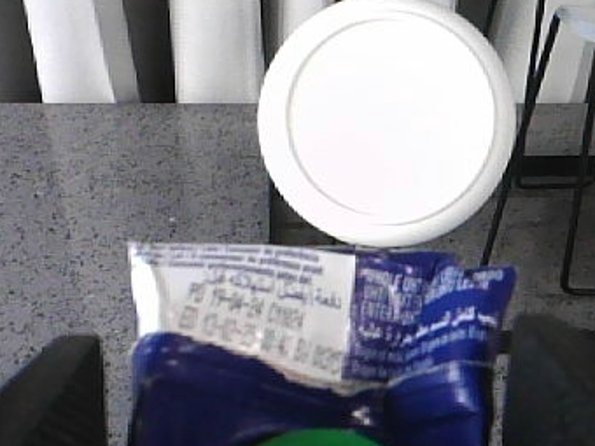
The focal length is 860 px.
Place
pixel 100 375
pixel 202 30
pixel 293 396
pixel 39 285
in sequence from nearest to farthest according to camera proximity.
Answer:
pixel 100 375
pixel 293 396
pixel 39 285
pixel 202 30

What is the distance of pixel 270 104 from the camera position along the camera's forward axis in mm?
284

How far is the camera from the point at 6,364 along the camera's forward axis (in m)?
0.384

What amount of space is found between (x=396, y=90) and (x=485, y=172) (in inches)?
1.57

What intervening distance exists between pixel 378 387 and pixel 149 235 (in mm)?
322

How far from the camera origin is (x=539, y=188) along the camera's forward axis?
465mm

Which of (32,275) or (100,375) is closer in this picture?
(100,375)

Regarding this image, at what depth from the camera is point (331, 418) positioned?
0.132 m

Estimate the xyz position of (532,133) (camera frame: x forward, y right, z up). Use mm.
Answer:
(508, 141, 53)

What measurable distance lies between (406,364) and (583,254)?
12.37 inches

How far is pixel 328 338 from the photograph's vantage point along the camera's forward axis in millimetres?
139

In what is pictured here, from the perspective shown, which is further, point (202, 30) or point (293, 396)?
point (202, 30)

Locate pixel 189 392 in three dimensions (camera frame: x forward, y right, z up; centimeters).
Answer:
(12.7, -1.5, -2.4)

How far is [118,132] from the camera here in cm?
51.5

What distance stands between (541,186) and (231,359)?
36.4 centimetres

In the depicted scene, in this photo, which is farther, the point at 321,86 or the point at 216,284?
the point at 321,86

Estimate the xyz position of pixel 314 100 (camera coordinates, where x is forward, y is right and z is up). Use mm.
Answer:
(282, 5, 41)

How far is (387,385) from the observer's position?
0.451ft

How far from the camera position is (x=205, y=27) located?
497mm

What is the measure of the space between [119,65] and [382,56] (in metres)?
0.282

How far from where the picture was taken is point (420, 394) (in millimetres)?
132

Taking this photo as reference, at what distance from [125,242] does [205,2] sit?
0.480ft

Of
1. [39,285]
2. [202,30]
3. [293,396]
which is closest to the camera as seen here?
[293,396]
